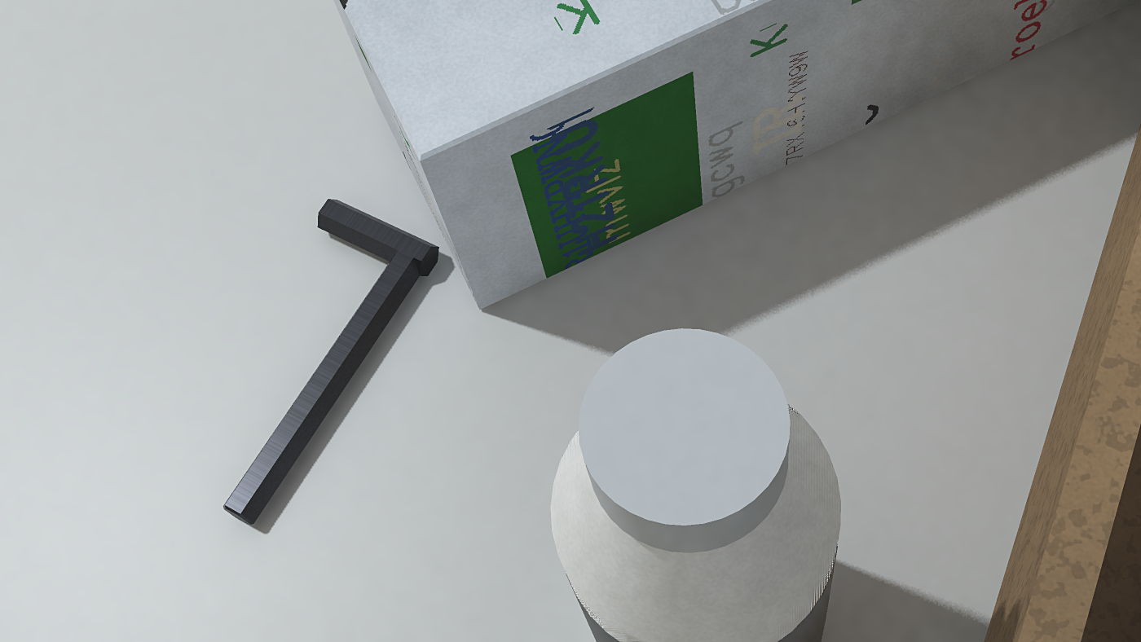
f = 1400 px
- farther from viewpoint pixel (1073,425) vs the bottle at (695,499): Pixel (1073,425)
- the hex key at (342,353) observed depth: 33 cm
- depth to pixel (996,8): 33 cm
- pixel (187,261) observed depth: 36 cm
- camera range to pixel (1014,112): 35 cm
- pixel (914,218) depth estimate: 34 cm
